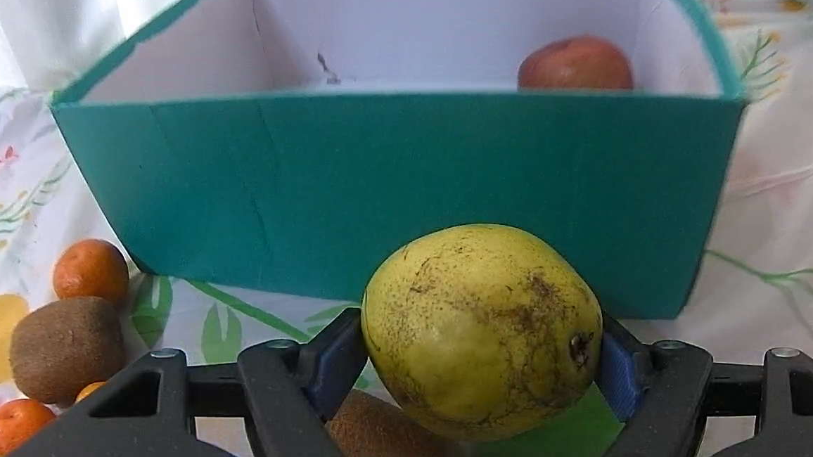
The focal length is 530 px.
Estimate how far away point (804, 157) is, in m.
0.288
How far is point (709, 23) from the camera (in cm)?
19.3
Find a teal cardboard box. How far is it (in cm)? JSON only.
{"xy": [323, 109], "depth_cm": 15.9}
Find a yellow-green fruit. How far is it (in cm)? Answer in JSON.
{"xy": [483, 328], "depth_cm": 10.1}
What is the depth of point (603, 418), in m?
0.179
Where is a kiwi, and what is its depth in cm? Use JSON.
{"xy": [65, 347], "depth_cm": 17.0}
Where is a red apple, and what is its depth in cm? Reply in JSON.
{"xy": [584, 62], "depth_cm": 28.4}
